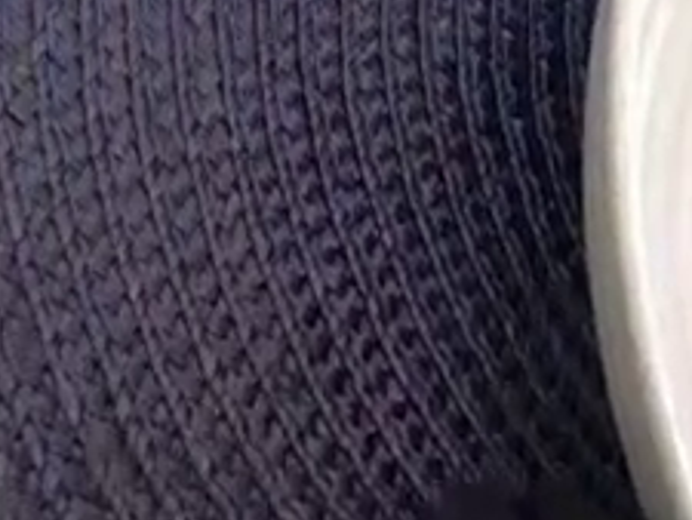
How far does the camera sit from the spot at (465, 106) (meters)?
Somewhere near 0.130 meters.

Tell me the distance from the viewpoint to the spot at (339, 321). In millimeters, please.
Approximately 118 millimeters.

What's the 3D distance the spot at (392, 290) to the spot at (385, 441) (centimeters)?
Looks like 1.8 centimeters.

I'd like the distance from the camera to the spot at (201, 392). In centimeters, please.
I'd say 11.2 centimeters.

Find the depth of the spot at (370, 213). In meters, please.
The camera is 0.122 meters from the spot at (370, 213).

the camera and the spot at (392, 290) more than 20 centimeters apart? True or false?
false

